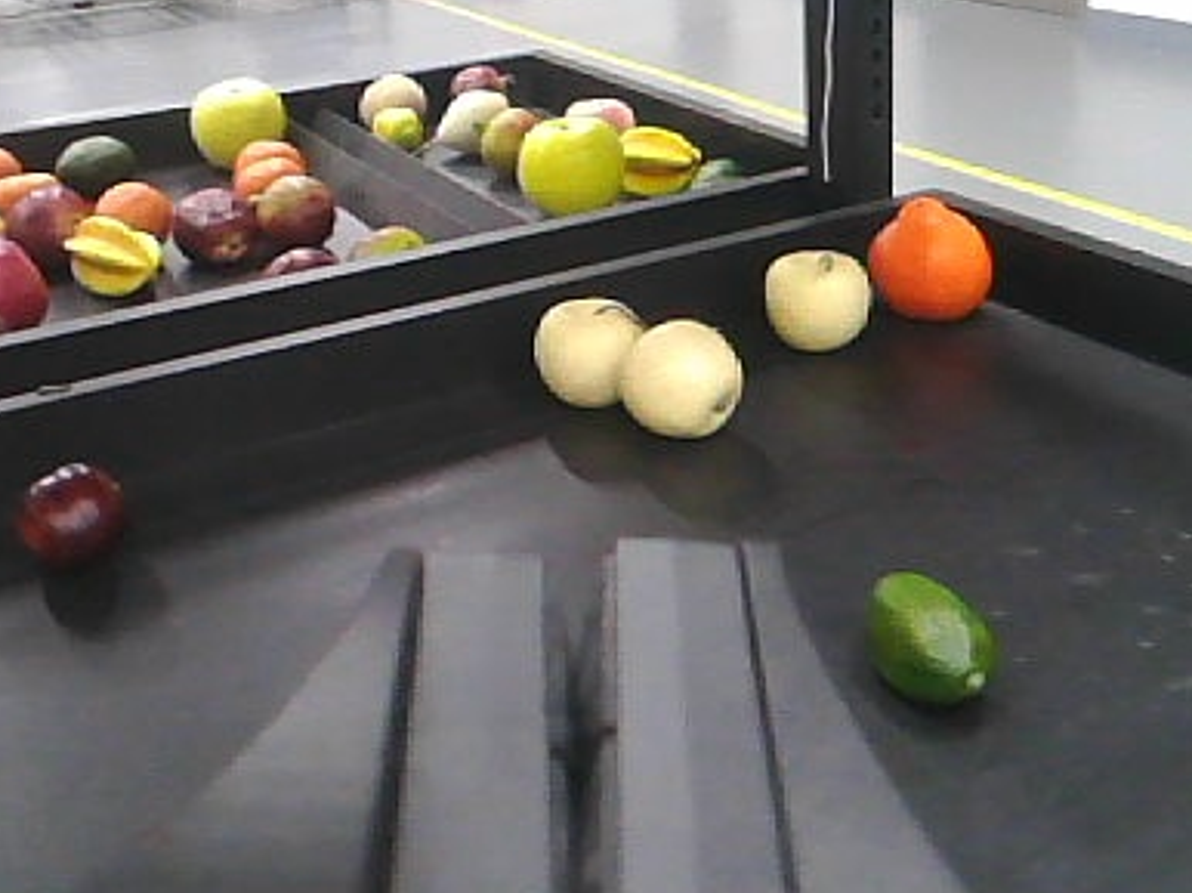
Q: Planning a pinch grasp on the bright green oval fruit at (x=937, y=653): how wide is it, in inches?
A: Maybe 2.3 inches.
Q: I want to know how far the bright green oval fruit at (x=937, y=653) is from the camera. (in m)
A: It's 0.721 metres away.
